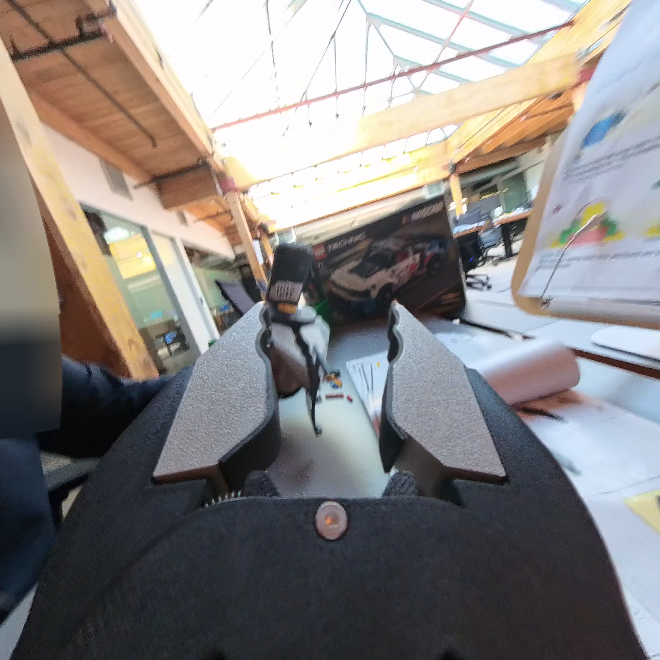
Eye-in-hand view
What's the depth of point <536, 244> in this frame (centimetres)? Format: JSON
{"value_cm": 34.2}

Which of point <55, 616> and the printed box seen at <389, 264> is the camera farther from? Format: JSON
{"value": "printed box seen at <389, 264>"}

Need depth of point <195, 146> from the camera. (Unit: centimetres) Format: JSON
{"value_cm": 449.9}

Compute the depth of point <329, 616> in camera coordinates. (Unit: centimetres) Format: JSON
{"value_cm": 3.9}

